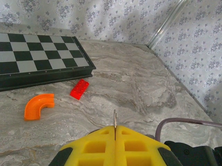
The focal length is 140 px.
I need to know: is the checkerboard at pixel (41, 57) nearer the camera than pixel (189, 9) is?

yep

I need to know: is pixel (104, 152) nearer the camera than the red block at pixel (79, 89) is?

yep

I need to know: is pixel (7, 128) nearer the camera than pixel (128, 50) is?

yep

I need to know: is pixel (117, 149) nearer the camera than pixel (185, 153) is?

yep

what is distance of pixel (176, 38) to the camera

roughly 81.0 centimetres

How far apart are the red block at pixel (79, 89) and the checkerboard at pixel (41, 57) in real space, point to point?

roughly 14.4 centimetres

